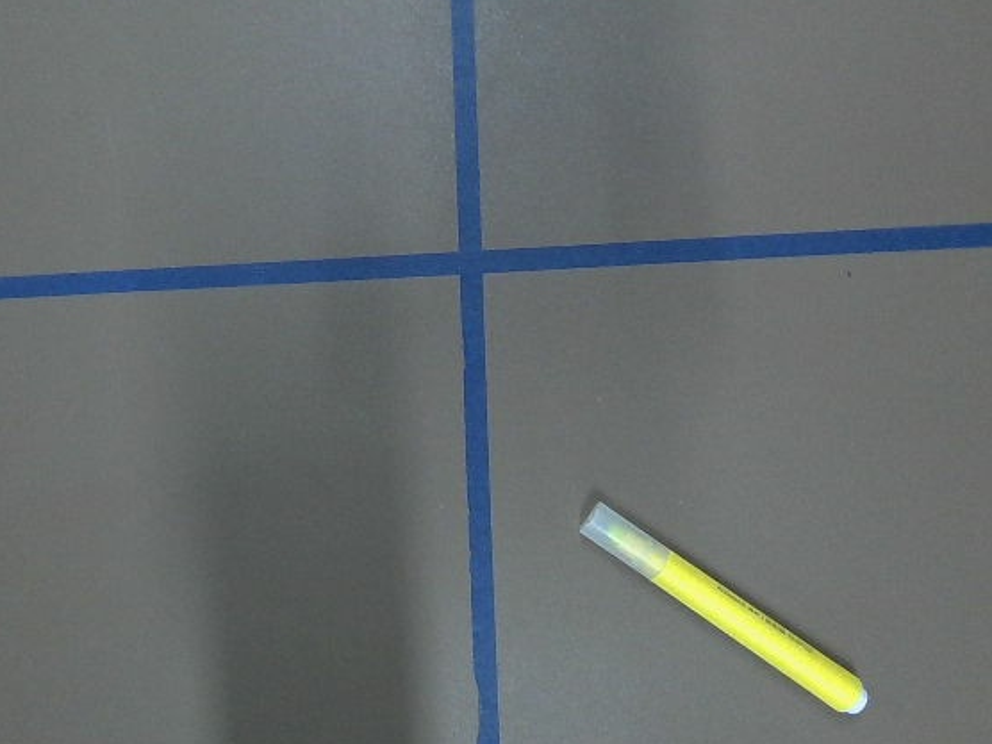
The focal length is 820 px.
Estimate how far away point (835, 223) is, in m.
0.35
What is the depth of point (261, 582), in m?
0.36
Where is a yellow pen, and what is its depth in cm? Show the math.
Pixel: (719, 605)
Endpoints: (589, 514), (864, 706)
Size in the image = √((864 - 589)² + (706 - 514)²) = 335 px
True size ≈ 13.6 cm
Depth = focal length · true size / size in the image = 820 · 13.6 / 335 = 33.3 cm
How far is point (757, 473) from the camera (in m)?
0.35
